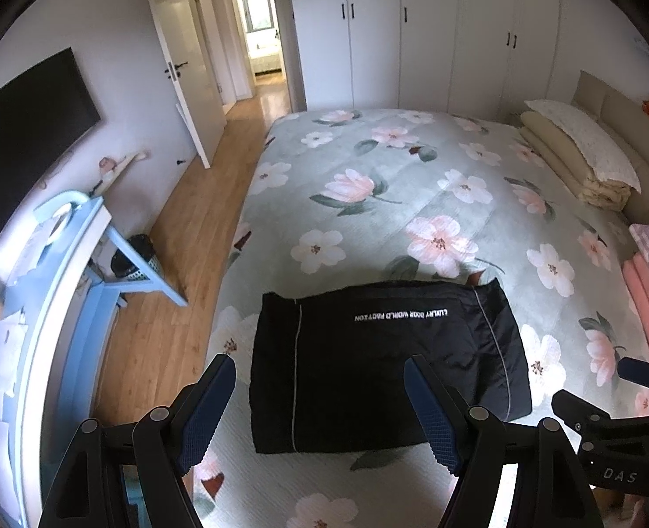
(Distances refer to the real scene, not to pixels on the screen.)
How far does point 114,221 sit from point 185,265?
544 mm

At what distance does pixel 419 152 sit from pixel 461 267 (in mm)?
563

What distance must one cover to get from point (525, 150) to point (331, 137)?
102.6 cm

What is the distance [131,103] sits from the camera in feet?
3.838

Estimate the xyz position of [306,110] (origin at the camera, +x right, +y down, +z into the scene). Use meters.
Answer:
(-0.137, -1.211, 1.888)

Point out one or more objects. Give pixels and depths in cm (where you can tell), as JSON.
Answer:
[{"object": "bin", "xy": [124, 265], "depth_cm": 108.2}, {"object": "wood floor", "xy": [187, 231], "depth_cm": 158.2}, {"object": "bed", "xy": [415, 196], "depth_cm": 78.4}, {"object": "blue desk", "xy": [77, 258]}, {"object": "black jacket", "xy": [384, 367], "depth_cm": 41.5}]

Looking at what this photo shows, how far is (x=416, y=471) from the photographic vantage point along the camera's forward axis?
1.168 ft

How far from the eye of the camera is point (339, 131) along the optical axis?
108.5 centimetres

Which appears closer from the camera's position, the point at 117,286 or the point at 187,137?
the point at 117,286

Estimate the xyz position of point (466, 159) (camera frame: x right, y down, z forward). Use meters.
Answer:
(0.570, -0.432, 0.934)

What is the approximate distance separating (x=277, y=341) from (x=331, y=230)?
0.351 metres

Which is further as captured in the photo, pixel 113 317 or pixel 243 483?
pixel 113 317

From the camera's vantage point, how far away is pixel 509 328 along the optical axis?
1.394ft

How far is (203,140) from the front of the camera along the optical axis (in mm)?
1861

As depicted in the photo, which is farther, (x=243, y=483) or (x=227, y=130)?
(x=227, y=130)

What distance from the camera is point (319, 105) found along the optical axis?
5.989 feet

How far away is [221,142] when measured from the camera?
2.286 metres

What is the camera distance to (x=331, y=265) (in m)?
0.640
